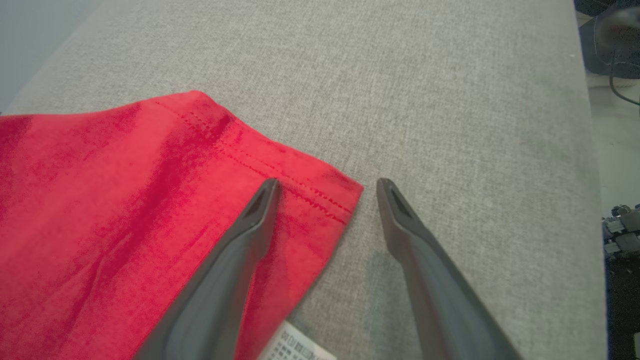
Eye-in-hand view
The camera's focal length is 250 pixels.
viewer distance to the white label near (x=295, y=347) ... 92 mm
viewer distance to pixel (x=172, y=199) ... 115 mm
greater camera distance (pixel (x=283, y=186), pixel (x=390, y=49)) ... pixel (x=390, y=49)
